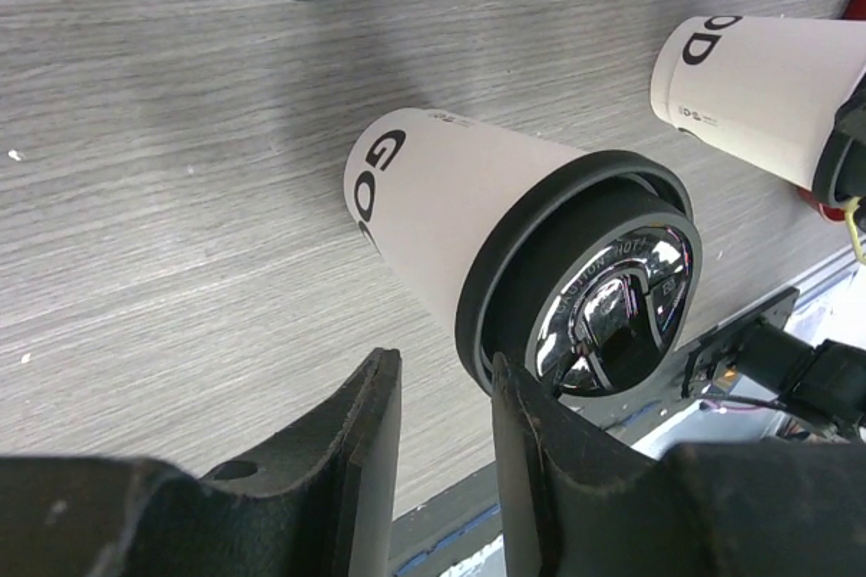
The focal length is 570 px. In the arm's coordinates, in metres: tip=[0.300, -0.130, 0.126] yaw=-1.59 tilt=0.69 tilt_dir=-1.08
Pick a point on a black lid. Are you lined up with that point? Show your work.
Black lid: pixel (852, 170)
Spot straight below the gripper: (281, 212)
Gap right in the picture ≈ 0.226 m
Gap up in the picture ≈ 0.007 m
Picture right, in the arm's axes = (cos(yaw), sin(yaw)) = (cos(-1.59), sin(-1.59)) = (-0.019, -1.000)
Picture up, in the arm's axes = (-sin(yaw), cos(yaw)) = (1.000, -0.019)
Move = gap right × picture right + gap up × picture up = 0.226 × (-0.019, -1.000) + 0.007 × (1.000, -0.019) = (0.003, -0.226) m
New position = tip + move = (0.300, -0.130) + (0.003, -0.226) = (0.303, -0.356) m
Length of the move = √(0.003² + (-0.226)²) = 0.226 m
Lined up (within 0.02 m)? 0.226 ≥ 0.02, so no
